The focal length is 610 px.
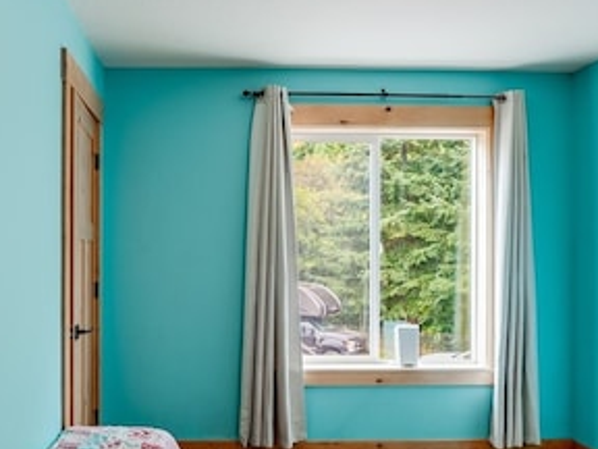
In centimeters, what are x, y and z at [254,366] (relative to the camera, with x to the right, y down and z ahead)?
(-29, 88, 373)

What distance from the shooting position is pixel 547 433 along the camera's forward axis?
13.7ft

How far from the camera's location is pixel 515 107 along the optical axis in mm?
4146

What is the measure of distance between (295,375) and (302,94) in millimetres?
1789

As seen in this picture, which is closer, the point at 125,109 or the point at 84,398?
the point at 84,398

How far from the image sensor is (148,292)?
379 centimetres

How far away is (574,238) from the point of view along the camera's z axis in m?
4.27

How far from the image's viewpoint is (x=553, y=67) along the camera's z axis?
4.19 m

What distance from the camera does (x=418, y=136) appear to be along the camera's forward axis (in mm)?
4248

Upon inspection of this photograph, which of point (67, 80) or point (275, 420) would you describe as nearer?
point (67, 80)

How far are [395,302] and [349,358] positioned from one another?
48 cm

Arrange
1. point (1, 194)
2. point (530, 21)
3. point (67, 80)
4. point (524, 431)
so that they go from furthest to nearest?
point (524, 431) → point (530, 21) → point (67, 80) → point (1, 194)

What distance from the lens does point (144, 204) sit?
3808 millimetres

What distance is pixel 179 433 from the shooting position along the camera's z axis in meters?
3.75

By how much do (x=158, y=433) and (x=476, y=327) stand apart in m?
2.41

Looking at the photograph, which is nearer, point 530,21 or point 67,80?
point 67,80

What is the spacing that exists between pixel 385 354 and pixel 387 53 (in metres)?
1.92

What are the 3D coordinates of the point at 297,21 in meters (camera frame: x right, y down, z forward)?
(-0.03, -1.02, 3.19)

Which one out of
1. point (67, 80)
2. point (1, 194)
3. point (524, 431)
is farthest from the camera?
point (524, 431)

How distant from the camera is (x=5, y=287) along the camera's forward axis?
1.80 meters

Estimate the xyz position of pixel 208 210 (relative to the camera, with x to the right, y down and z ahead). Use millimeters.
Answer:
(-599, -82, 3877)

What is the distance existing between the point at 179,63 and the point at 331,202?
4.36 feet

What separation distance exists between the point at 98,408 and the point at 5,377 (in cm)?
180
